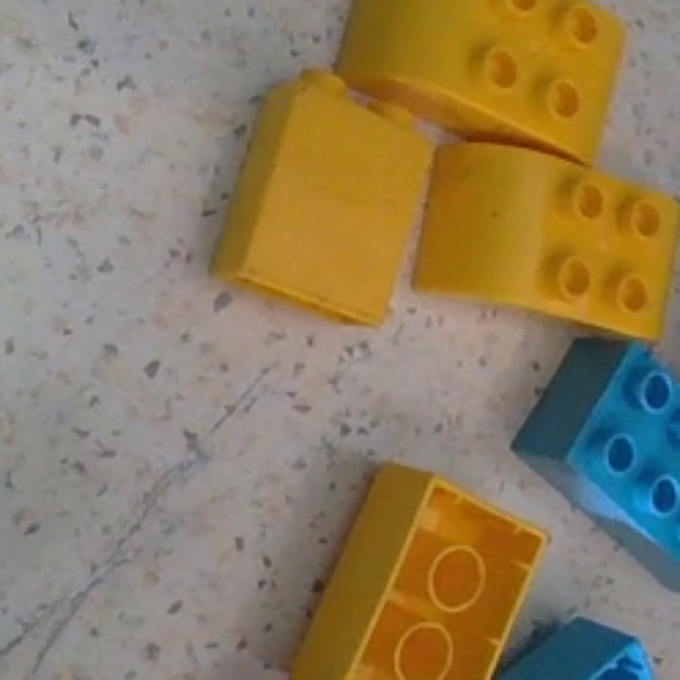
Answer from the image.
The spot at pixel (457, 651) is 2 cm above the floor.
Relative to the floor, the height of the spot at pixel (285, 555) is 0 cm.
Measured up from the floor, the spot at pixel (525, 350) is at 0 cm.
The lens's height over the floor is 19 cm.
